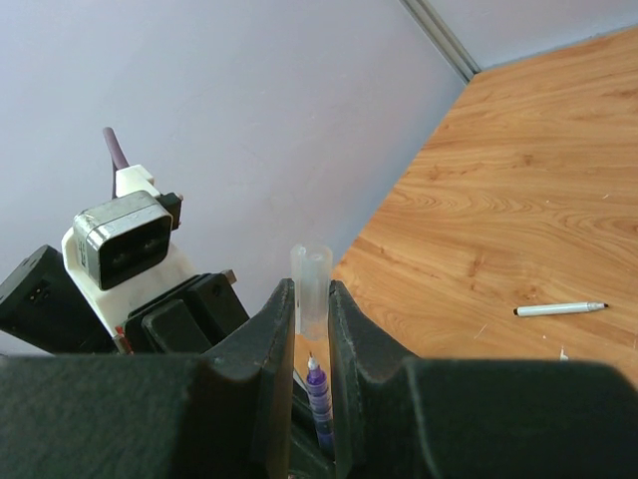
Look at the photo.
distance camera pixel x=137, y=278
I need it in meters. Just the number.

0.214

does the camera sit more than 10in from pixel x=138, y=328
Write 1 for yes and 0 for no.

0

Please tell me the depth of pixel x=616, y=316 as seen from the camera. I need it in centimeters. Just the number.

33.9

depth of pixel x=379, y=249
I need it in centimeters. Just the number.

70.1

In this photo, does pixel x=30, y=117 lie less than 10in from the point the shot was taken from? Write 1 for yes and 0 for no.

0

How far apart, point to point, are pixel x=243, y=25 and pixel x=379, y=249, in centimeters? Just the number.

48.1

